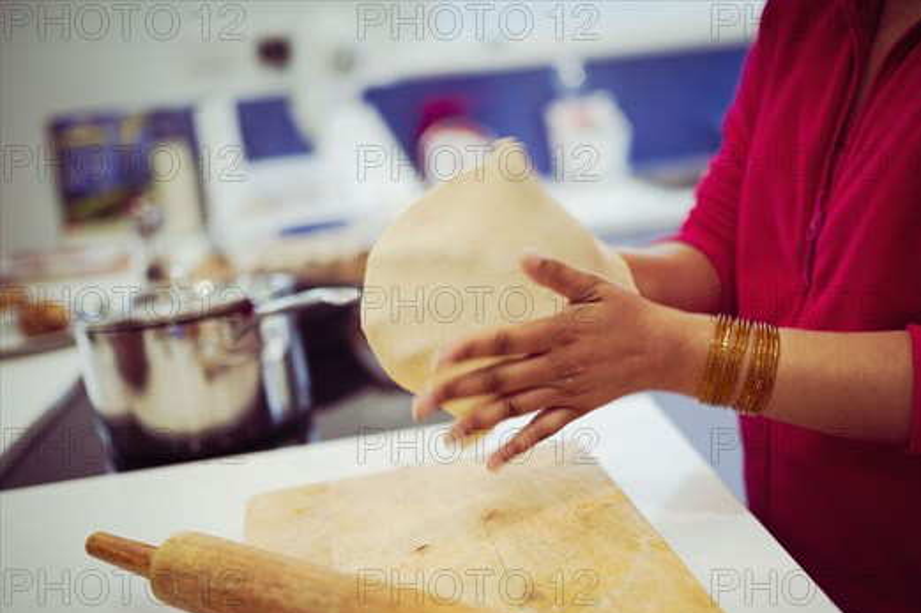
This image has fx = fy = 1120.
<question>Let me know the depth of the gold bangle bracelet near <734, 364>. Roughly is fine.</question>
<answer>The distance between the lens and the gold bangle bracelet near <734, 364> is 0.74 metres.</answer>
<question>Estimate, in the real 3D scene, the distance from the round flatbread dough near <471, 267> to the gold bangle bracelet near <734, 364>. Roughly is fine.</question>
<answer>The round flatbread dough near <471, 267> and the gold bangle bracelet near <734, 364> are 0.19 metres apart.</answer>
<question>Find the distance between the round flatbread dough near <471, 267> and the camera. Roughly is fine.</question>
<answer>The round flatbread dough near <471, 267> has a depth from the camera of 0.75 metres.</answer>
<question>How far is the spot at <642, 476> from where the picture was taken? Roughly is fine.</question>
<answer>The z-distance from the camera to the spot at <642, 476> is 0.85 metres.</answer>
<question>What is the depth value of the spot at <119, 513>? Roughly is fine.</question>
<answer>Along the camera's viewing axis, the spot at <119, 513> is 0.85 metres out.</answer>
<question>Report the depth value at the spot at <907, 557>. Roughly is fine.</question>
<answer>In camera coordinates, the spot at <907, 557> has a depth of 0.81 metres.</answer>
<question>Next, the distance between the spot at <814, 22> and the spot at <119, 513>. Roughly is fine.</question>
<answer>distance from the spot at <814, 22> to the spot at <119, 513> is roughly 0.65 metres</answer>
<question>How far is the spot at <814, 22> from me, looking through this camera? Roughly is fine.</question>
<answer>The camera is separated from the spot at <814, 22> by 0.88 metres.</answer>
